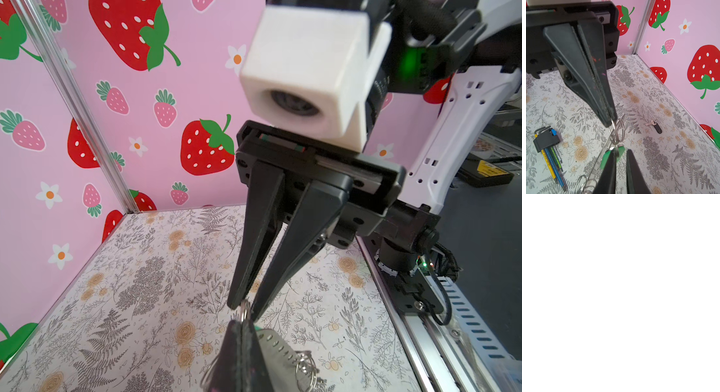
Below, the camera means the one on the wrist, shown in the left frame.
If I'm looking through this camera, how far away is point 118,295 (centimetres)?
47.2 centimetres

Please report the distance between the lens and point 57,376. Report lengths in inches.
13.6 inches

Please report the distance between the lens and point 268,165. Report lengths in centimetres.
13.2 centimetres

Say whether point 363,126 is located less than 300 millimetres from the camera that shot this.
yes

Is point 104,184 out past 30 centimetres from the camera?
yes

